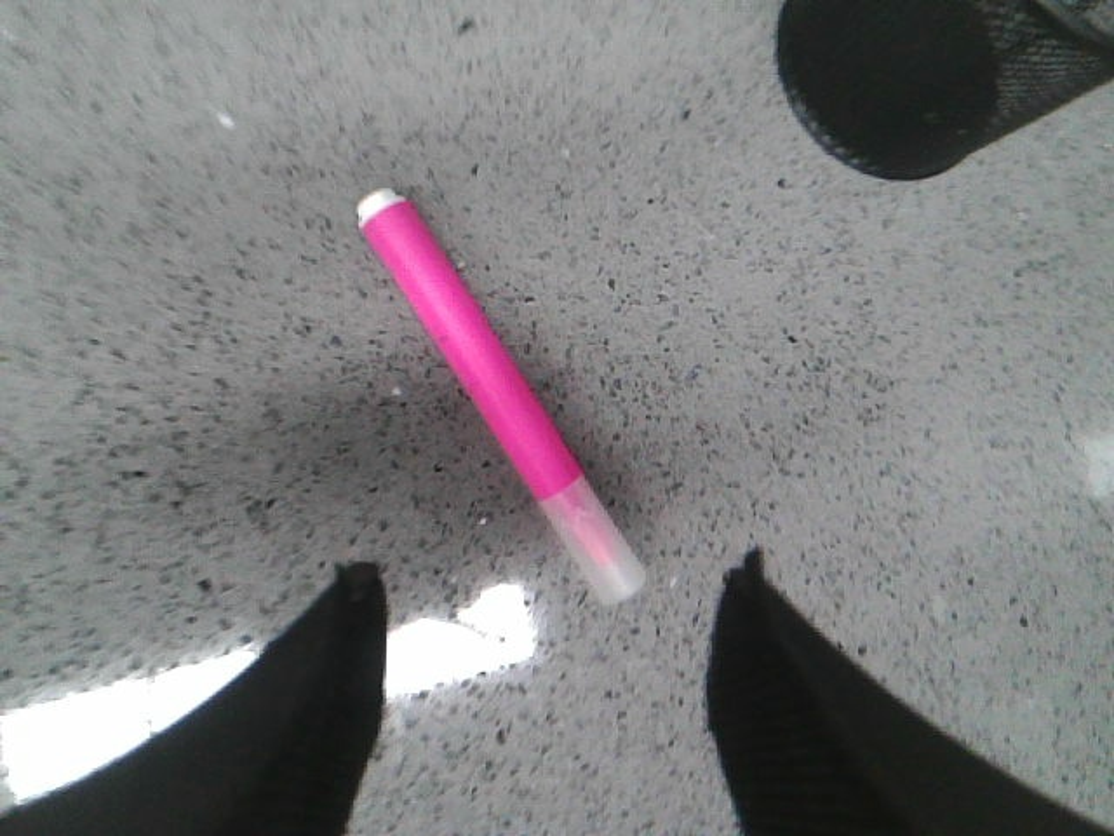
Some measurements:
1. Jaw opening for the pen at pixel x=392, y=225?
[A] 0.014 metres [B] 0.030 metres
A
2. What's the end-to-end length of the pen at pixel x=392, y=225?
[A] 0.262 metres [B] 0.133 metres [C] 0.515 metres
B
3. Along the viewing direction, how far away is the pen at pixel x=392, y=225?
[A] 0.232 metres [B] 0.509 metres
A
